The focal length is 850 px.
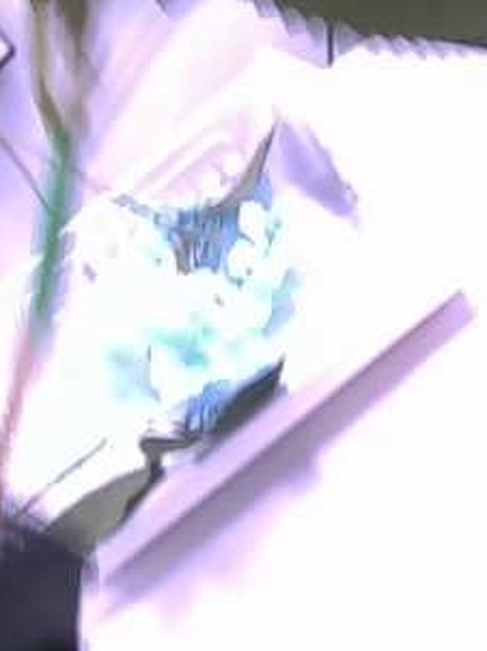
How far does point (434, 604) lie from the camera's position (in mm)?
414

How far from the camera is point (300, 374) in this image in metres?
0.521

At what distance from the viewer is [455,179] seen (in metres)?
0.627

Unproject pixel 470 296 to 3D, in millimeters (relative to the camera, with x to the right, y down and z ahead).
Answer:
(143, -19, 537)

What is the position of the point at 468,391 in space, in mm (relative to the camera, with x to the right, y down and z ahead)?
(128, 36, 488)

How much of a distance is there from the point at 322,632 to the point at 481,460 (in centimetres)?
12.0

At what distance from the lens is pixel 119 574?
1.841ft

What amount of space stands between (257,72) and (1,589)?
1.881ft

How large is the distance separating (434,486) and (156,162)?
36.5cm

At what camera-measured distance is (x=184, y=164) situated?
0.697 metres

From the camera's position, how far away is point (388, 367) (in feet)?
1.767

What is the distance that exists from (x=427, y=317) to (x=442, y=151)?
0.178m

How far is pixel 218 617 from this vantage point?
1.599ft

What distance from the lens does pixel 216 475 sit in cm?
52.7

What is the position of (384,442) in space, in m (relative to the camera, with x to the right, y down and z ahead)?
(0.081, 0.067, 0.499)

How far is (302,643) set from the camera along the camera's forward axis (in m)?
0.443

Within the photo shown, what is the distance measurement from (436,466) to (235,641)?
5.65 inches
